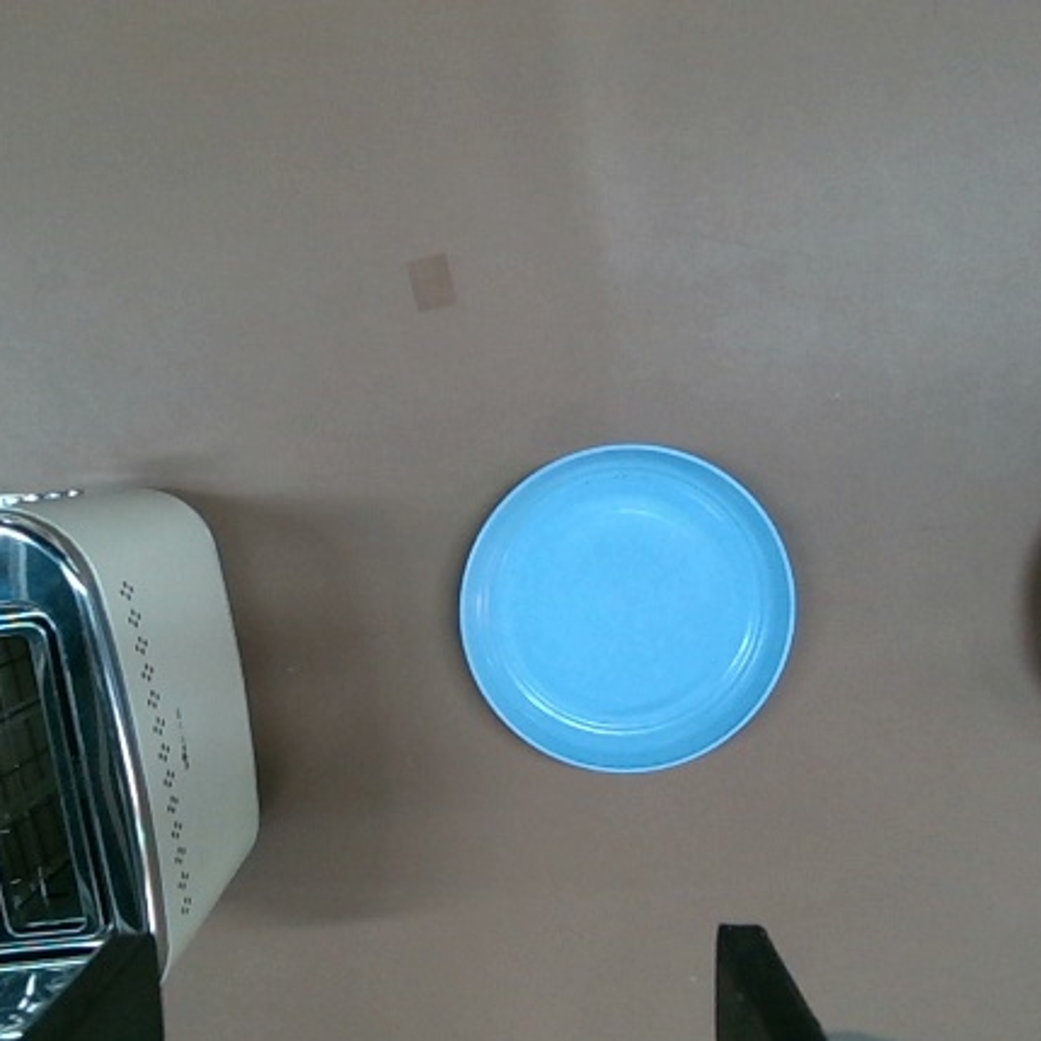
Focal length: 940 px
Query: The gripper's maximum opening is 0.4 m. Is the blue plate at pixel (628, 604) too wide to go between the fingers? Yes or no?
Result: no
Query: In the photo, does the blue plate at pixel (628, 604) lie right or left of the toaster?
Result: right
